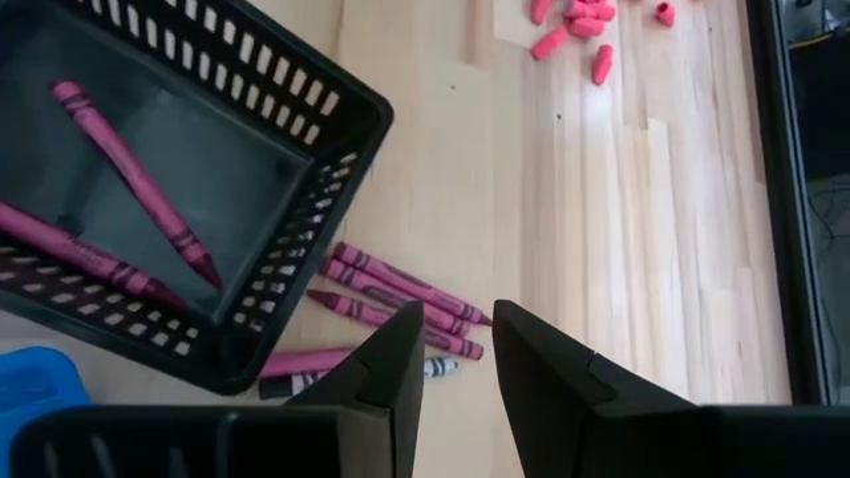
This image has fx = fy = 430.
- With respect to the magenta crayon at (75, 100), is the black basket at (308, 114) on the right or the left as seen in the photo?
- Right
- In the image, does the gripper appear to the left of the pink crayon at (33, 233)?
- Nope
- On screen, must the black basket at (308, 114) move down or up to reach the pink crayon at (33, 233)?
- Down
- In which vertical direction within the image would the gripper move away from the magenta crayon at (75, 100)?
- Down
